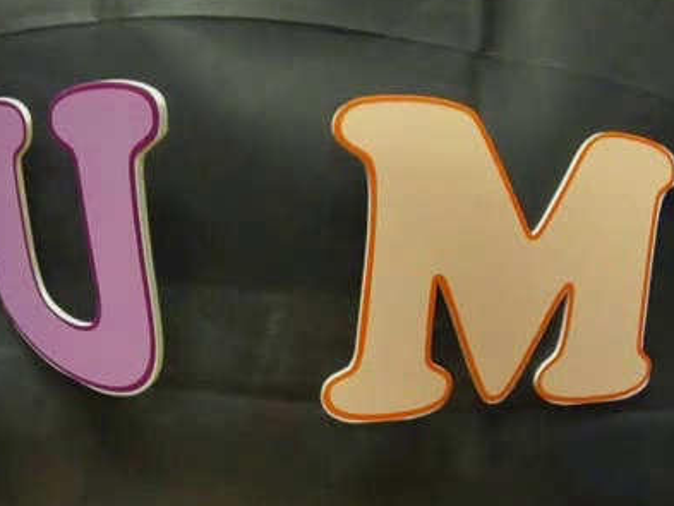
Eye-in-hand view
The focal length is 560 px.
[INFO] distance from camera to the point at column 71, row 115: 342 millimeters
[INFO] the point at column 321, row 153 observed depth: 365 millimeters
[INFO] the point at column 601, row 26 camera distance: 384 millimeters
[INFO] the point at column 249, row 206 / the point at column 71, row 115 distance: 149 millimeters
[INFO] distance from camera to the point at column 311, row 352: 377 millimeters
